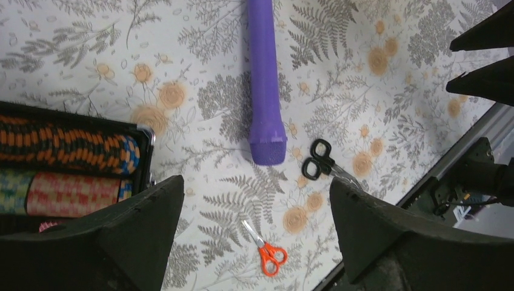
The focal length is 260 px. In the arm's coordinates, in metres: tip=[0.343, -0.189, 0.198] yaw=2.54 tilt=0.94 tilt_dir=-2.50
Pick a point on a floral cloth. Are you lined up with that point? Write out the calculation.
Floral cloth: pixel (136, 60)
Spot straight below the gripper: (195, 162)
Gap right in the picture ≈ -0.065 m
Gap up in the picture ≈ 0.114 m
Picture right, in the arm's axes = (cos(yaw), sin(yaw)) = (cos(2.54), sin(2.54)) = (-0.824, 0.566)
Picture up, in the arm's axes = (-sin(yaw), cos(yaw)) = (-0.566, -0.824)
Move = gap right · picture right + gap up · picture up = -0.065 · (-0.824, 0.566) + 0.114 · (-0.566, -0.824) = (-0.011, -0.131) m
New position = tip + move = (0.343, -0.189) + (-0.011, -0.131) = (0.332, -0.320) m
Length of the move = √((-0.011)² + (-0.131)²) = 0.131 m
Lined up (within 0.02 m)? 0.131 ≥ 0.02, so no
